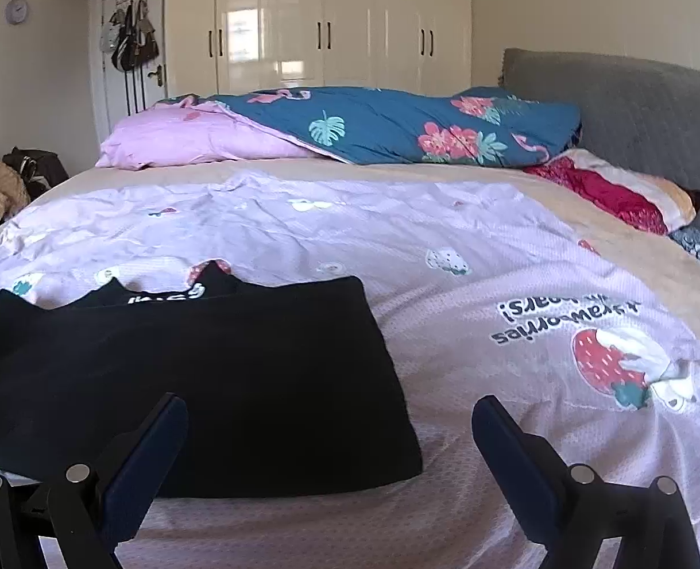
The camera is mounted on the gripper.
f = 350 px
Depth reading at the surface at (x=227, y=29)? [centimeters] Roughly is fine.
197 cm
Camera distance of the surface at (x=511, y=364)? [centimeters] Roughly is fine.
28 cm
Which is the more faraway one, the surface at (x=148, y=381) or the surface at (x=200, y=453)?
The surface at (x=148, y=381)
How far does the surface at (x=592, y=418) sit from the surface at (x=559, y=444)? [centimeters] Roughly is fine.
6 cm
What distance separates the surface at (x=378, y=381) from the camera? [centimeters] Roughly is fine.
23 cm
